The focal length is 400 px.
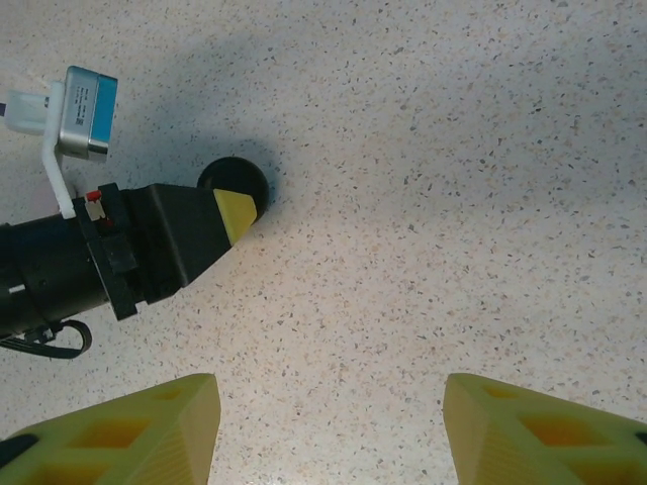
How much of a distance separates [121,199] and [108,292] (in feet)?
0.162

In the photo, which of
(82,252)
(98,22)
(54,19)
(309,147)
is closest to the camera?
(82,252)

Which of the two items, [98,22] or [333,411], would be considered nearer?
[333,411]

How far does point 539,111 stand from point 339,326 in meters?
0.181

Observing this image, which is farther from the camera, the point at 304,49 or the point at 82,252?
the point at 304,49

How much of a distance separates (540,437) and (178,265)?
18.7 centimetres

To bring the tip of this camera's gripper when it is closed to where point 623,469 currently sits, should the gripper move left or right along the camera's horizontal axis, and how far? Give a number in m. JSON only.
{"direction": "right", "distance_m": 0.042}

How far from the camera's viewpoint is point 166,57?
0.368m

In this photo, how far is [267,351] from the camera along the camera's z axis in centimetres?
27.6

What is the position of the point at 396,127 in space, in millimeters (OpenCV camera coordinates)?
(49, -81, 268)

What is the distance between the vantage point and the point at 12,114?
20.3 cm

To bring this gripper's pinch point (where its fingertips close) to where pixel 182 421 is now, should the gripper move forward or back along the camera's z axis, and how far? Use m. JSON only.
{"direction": "back", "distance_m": 0.020}

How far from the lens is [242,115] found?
321 millimetres

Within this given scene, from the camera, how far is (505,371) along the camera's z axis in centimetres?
21.9

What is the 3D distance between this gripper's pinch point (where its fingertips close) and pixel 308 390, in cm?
17.8

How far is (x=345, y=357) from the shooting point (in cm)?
25.4

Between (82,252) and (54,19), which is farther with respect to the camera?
(54,19)

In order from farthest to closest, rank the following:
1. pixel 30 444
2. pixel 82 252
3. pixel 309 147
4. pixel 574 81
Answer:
1. pixel 309 147
2. pixel 574 81
3. pixel 82 252
4. pixel 30 444

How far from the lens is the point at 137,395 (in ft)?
0.257

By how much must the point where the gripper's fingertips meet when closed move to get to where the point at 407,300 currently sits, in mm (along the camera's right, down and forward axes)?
(50, -1, 153)

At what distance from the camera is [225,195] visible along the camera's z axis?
23.3 cm

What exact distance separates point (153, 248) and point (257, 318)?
98mm

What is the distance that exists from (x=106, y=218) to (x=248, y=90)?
0.173 m

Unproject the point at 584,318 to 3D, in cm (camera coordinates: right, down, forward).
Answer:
(13.8, 3.9, 20.9)

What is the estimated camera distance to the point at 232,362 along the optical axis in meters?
0.285

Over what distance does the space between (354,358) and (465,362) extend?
2.65 inches

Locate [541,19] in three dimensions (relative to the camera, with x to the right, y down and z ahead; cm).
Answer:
(13.5, -14.1, 24.4)
